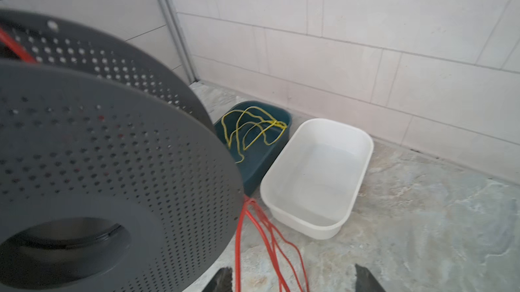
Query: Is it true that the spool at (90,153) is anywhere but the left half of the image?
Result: No
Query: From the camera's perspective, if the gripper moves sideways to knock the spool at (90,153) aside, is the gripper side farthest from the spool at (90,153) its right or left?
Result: Right
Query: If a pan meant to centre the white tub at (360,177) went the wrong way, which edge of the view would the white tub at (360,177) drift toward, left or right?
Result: Right
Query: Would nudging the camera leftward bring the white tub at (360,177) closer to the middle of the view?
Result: No
